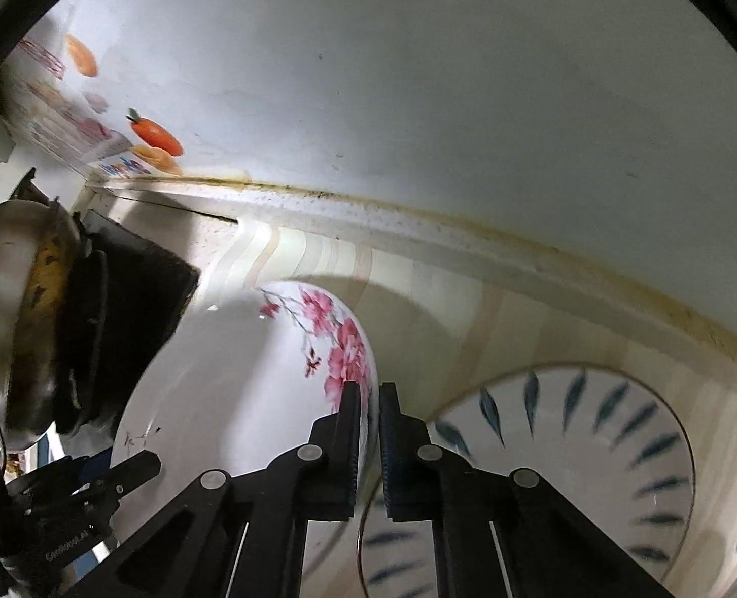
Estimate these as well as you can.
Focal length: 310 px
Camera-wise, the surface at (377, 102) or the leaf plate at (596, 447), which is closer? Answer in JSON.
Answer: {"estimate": "surface at (377, 102)"}
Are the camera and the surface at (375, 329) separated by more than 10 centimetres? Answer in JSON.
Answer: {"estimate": true}
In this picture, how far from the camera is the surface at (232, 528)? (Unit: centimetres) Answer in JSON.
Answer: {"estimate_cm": 5.3}
